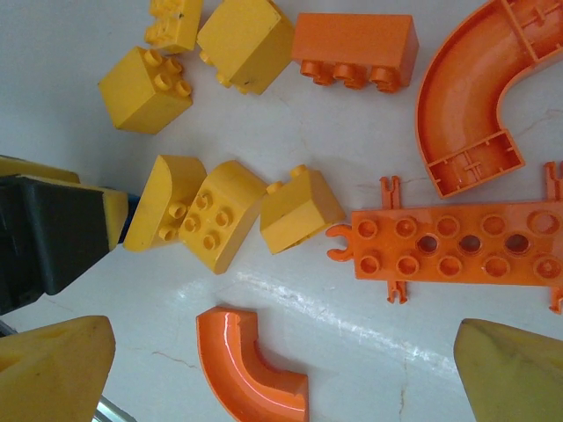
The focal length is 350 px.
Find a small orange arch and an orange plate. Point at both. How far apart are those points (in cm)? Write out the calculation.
Small orange arch: pixel (251, 364), depth ≈ 19.5 cm
Orange plate: pixel (457, 255), depth ≈ 13.8 cm
Offset across the image ≈ 11.2 cm
Depth offset = 19.5 - 13.8 = 5.7 cm
Distance = √(offset across the image² + depth offset²) = √(11.2² + 5.7²) = 12.6 cm
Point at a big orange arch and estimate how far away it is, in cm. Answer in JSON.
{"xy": [475, 88], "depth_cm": 13.7}
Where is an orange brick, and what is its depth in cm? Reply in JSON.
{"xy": [356, 48], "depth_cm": 13.7}
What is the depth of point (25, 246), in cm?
16.5
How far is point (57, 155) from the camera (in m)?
0.282
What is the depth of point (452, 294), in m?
0.157
